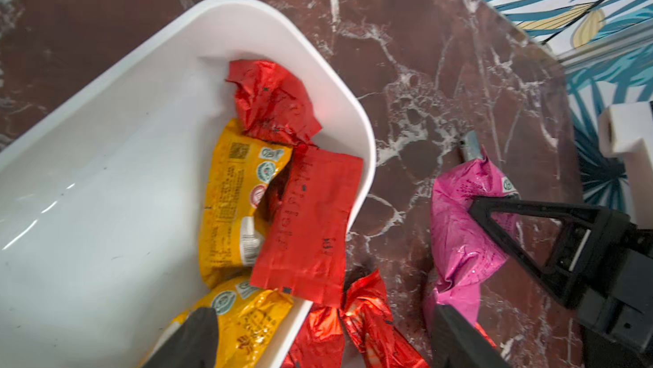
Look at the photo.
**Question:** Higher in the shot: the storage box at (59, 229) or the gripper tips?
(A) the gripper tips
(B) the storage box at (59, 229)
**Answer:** (B)

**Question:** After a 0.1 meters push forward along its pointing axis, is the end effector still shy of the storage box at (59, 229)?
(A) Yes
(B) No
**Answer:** (B)

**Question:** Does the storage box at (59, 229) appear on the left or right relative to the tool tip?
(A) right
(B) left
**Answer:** (B)

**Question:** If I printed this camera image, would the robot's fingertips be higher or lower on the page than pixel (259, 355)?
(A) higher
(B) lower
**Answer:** (A)

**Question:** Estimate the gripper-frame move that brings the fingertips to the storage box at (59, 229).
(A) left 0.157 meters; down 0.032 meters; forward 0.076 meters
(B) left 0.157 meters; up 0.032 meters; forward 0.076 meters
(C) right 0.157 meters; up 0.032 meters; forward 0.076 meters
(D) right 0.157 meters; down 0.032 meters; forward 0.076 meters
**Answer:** (A)

